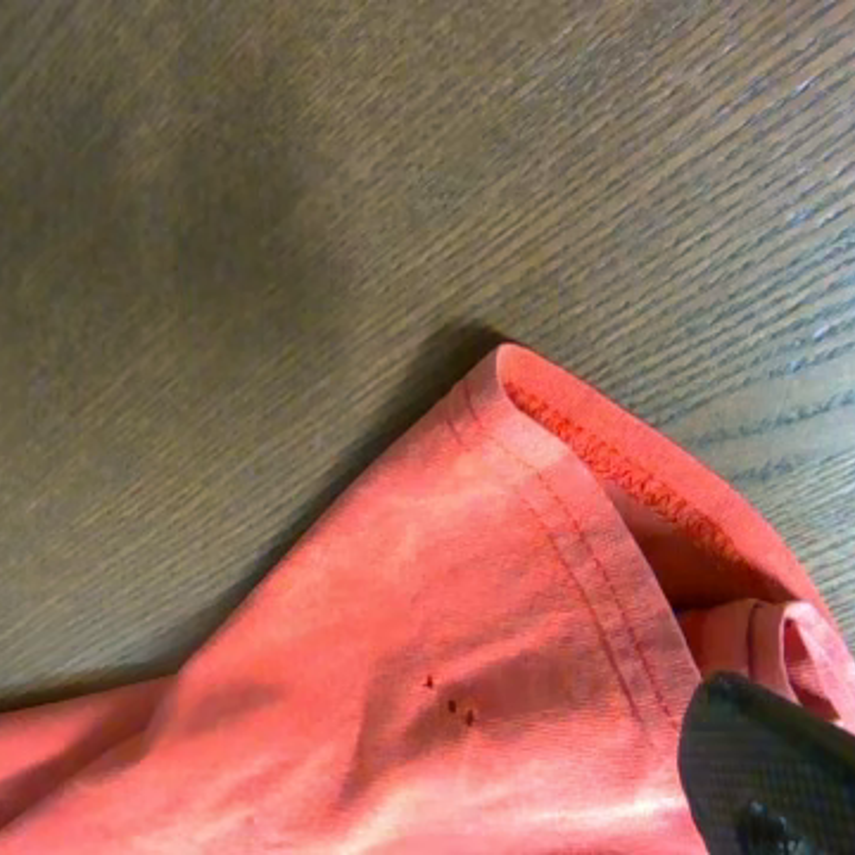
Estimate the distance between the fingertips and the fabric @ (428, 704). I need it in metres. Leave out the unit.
0.104
